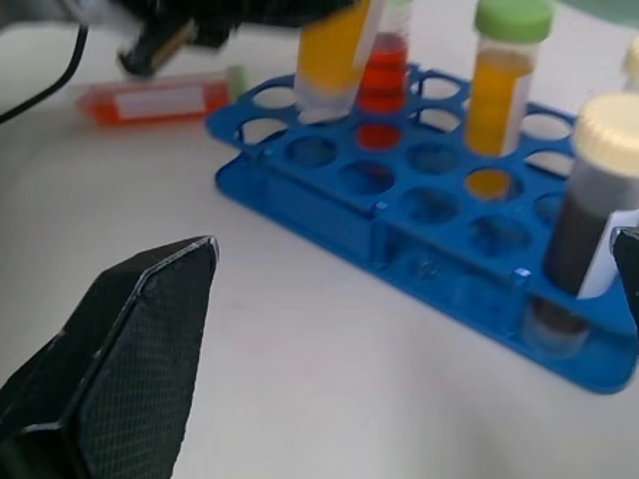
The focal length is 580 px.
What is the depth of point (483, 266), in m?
0.235
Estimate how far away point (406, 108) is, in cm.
32.5
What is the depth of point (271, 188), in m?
0.300
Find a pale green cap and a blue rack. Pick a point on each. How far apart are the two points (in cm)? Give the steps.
Pale green cap: at (509, 15), depth ≈ 25.6 cm
Blue rack: at (394, 209), depth ≈ 26.2 cm
Offset in the image plane ≈ 10.1 cm
Depth offset = 26.2 - 25.6 = 0.6 cm
Total distance = √(offset in the image plane² + depth offset²) = √(10.1² + 0.6²) = 10.1 cm
